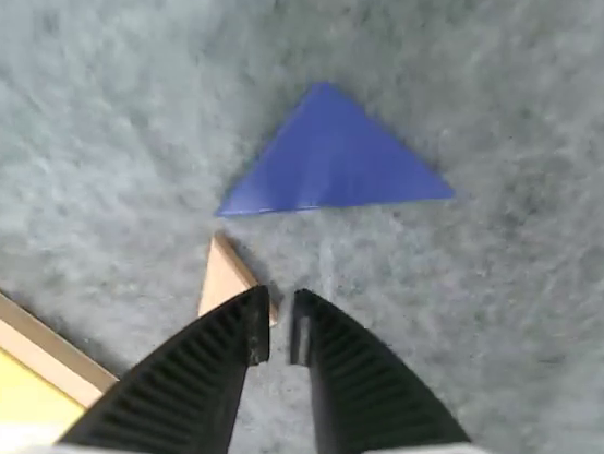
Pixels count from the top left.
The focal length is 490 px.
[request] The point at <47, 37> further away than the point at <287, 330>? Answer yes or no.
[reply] no
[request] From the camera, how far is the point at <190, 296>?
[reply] 16 centimetres or so.
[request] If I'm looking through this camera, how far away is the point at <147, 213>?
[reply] Its depth is about 15 centimetres.
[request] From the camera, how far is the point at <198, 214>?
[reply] It's roughly 15 centimetres from the lens.
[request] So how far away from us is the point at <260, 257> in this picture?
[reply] Its depth is about 16 centimetres.
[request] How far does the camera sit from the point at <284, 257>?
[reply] It's 16 centimetres away.
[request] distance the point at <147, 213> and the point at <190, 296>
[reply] Somewhere around 3 centimetres.
